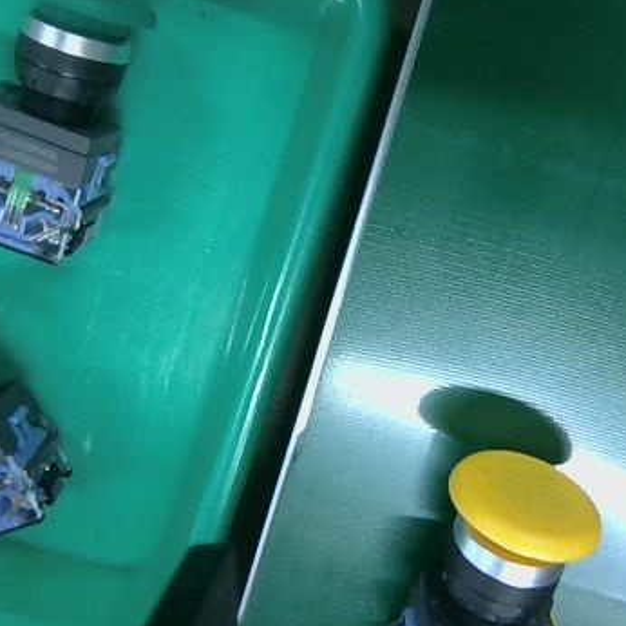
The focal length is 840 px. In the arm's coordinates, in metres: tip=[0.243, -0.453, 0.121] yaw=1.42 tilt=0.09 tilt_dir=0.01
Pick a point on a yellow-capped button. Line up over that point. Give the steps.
Yellow-capped button: pixel (514, 498)
Spot straight below the gripper: (465, 431)
Gap right in the picture ≈ 0.011 m
Gap up in the picture ≈ -0.012 m
Picture right, in the arm's axes = (cos(yaw), sin(yaw)) = (cos(1.42), sin(1.42)) = (0.150, 0.989)
Picture up, in the arm's axes = (-sin(yaw), cos(yaw)) = (-0.989, 0.150)
Move = gap right · picture right + gap up · picture up = 0.011 · (0.150, 0.989) + (-0.012) · (-0.989, 0.150) = (0.014, 0.009) m
Target = tip + move = (0.243, -0.453) + (0.014, 0.009) = (0.257, -0.444) m
Distance to move = √(0.014² + 0.009²) = 0.017 m
Lined up to begin with (within 0.02 m)? 0.017 < 0.02, so yes
